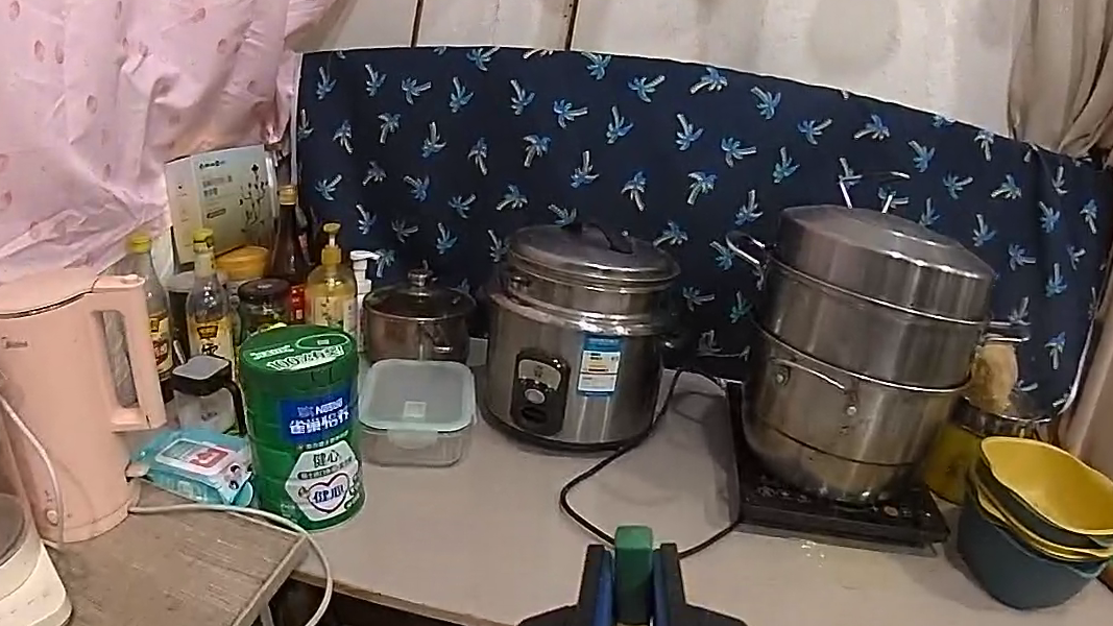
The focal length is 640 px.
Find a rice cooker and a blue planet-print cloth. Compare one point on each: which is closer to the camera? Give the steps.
Rice cooker: pixel (581, 317), depth ~ 76.6 cm
Blue planet-print cloth: pixel (431, 152), depth ~ 98.4 cm
Compare the depths: 76.6 < 98.4
Closer to the camera: rice cooker
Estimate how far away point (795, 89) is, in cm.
88.5
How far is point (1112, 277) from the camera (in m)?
0.851
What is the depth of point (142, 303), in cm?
45.9
